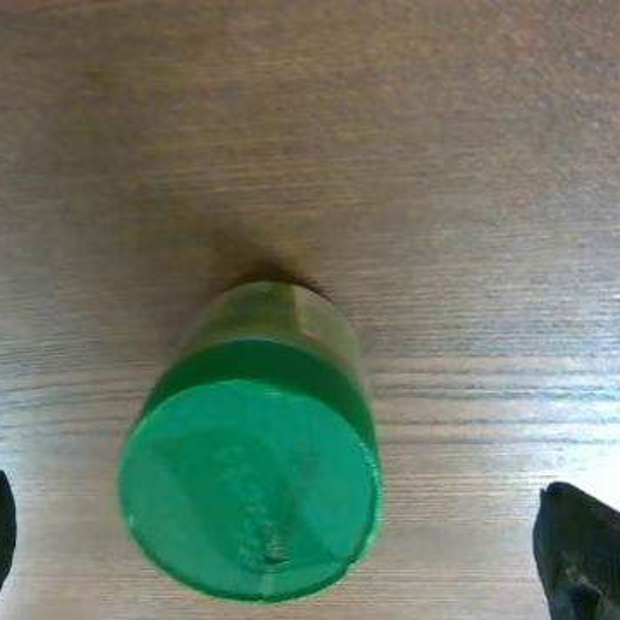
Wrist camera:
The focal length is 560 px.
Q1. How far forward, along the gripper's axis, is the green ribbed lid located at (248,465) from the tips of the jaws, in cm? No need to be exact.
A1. 3 cm

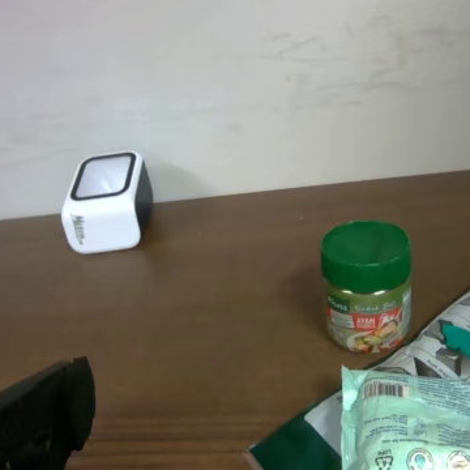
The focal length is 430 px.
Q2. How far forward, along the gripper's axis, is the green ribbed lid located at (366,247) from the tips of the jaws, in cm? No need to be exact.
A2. 20 cm

